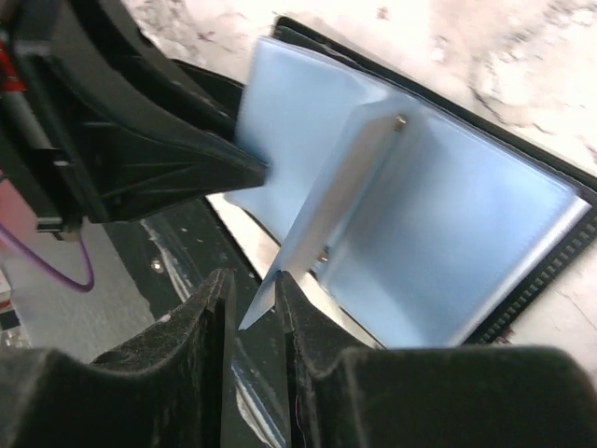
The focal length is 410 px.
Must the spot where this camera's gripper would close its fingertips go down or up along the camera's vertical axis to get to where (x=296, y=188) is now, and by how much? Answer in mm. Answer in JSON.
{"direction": "up", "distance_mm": 37}

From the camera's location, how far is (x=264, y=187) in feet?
0.674

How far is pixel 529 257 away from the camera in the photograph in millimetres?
142

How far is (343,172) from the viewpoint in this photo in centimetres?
15.3

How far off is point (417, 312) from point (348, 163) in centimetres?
6.9

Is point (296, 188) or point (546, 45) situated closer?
point (546, 45)

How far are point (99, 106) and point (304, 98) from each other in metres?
0.082

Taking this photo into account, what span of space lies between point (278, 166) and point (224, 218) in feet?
0.244

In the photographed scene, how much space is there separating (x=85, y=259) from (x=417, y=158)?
1.098 ft

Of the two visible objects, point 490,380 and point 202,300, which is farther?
point 202,300

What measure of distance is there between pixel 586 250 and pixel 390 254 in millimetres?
66

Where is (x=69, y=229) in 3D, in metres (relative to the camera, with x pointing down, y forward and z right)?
(0.002, 0.167, -0.099)

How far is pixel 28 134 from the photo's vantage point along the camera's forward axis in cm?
13.2

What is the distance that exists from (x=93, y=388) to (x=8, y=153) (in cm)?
12.7

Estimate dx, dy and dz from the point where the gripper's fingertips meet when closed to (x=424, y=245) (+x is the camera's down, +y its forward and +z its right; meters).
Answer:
(-0.011, 0.015, 0.066)

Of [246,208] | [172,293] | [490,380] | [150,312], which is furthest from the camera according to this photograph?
[150,312]

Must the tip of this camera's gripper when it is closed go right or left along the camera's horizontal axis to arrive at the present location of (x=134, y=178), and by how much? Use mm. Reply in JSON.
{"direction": "left", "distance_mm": 55}

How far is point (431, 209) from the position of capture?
0.526 ft

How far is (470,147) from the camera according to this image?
0.149 m

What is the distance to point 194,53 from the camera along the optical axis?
24.5 cm

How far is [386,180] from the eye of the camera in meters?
0.171

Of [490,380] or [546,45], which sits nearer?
[490,380]

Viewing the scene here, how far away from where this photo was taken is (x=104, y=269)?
0.373 meters

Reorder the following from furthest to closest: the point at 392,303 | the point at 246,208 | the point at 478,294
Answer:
the point at 246,208, the point at 392,303, the point at 478,294

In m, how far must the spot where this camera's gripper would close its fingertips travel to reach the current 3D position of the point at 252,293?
0.105

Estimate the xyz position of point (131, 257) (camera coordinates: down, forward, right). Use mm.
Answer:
(28, 333, -142)

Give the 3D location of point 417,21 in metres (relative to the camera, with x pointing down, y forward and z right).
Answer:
(-0.079, 0.161, 0.046)
